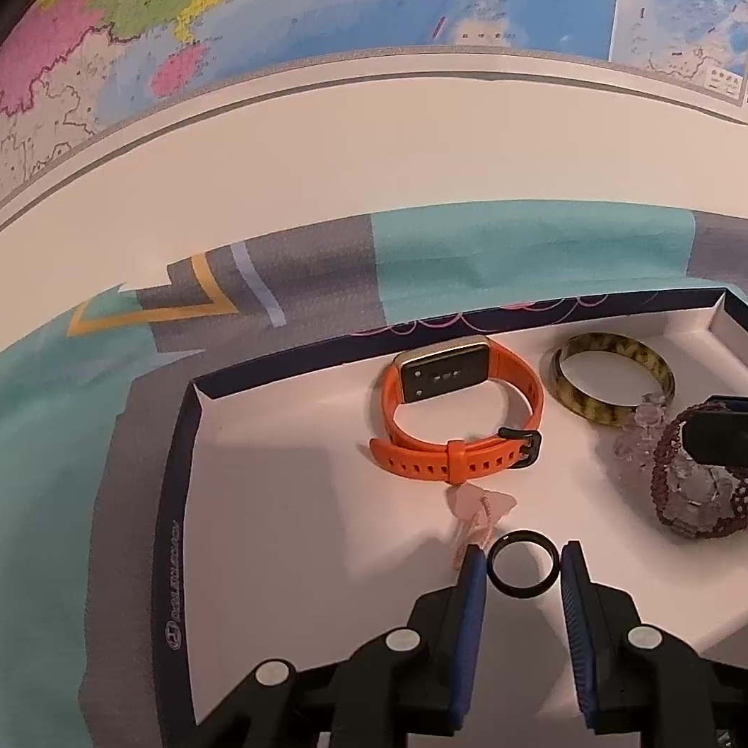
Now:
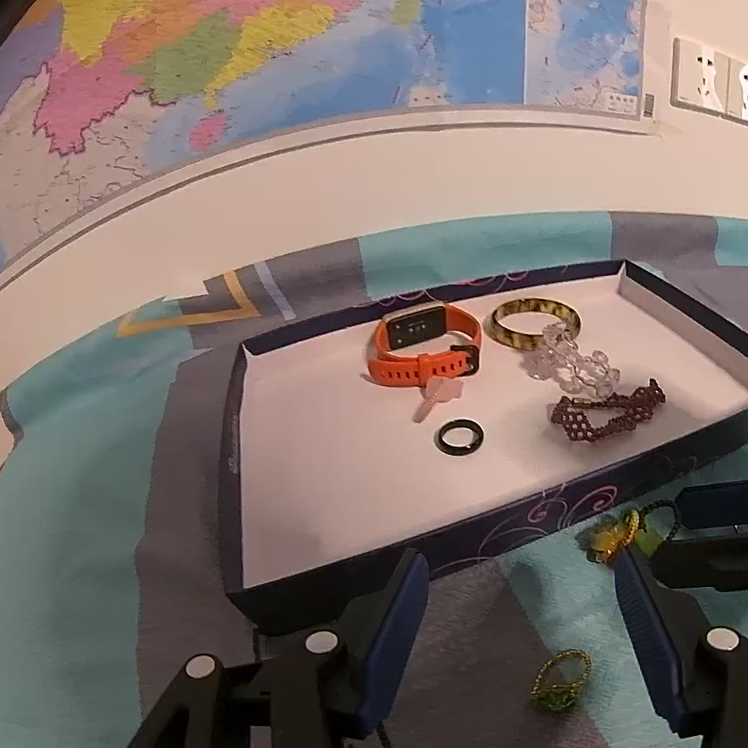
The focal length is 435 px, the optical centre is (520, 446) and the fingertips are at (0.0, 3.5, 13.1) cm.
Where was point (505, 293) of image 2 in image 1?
[572, 323]
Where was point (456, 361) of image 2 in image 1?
[505, 454]
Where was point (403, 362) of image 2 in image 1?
[425, 452]
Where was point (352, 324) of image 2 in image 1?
[351, 359]
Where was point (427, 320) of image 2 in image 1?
[461, 365]
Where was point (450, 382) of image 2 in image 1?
[496, 487]
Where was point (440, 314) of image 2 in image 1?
[482, 356]
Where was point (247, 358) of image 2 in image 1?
[201, 402]
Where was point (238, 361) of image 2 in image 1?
[187, 408]
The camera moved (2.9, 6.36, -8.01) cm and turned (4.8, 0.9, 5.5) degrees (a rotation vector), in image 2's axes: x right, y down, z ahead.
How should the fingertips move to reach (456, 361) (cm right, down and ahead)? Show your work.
Match in image 1: (505, 454)
Lens distortion: small
Corrected for the turn = (505, 454) rotated by (-4.8, -0.9, -5.5) degrees = (501, 492)
Disparity in y = 492 - 361 = 131 px
Pixels from centre = 492 - 446 = 46 px
Depth = (focal length * move down - pixels from centre * move ahead) / disparity = (435 * 6.36 - 46 * (-8.01)) / 131 = (2766.6 - (-368.46)) / 131 = 3135.06 / 131 = 23.9 cm
Right of the camera = (x - centre x) * depth / focal length = (456 - 520) * 23.9 / 435 = -3.5 cm
Down from the camera = (y - centre y) * depth / focal length = (361 - 446) * 23.9 / 435 = -4.7 cm
Offset = (right, down, depth) - fingertips = (-3.5, -4.7, 23.9) - (0.0, 3.5, 13.1) = (-3.5, -8.2, 10.8) cm
Between the fingers? no
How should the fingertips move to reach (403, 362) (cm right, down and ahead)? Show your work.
Match in image 1: (425, 452)
Lens distortion: small
Corrected for the turn = (425, 452) rotated by (-4.8, -0.9, -5.5) degrees = (420, 498)
Disparity in y = 498 - 362 = 136 px
Pixels from centre = 498 - 446 = 52 px
Depth = (focal length * move down - pixels from centre * move ahead) / disparity = (435 * 6.36 - 52 * (-8.01)) / 136 = (2766.6 - (-416.52)) / 136 = 3183.12 / 136 = 23.4 cm
Right of the camera: about -6.6 cm
Down from the camera: about -4.7 cm
Offset = (right, down, depth) - fingertips = (-6.6, -4.7, 23.4) - (0.0, 3.5, 13.1) = (-6.6, -8.2, 10.3) cm
Between the fingers? no
